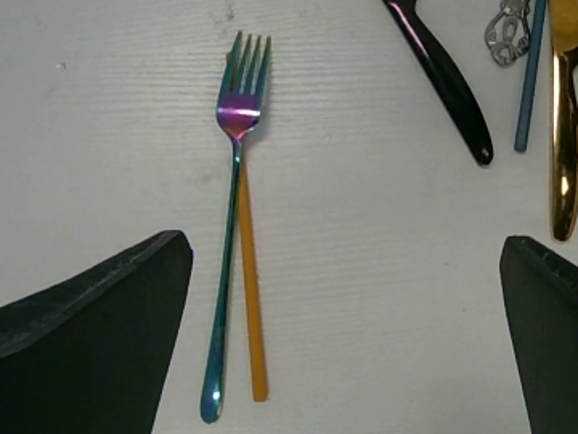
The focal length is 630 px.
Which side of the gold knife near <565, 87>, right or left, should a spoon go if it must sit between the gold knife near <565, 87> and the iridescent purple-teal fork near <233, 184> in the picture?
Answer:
left
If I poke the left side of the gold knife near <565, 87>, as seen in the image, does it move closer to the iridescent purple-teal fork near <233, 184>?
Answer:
no
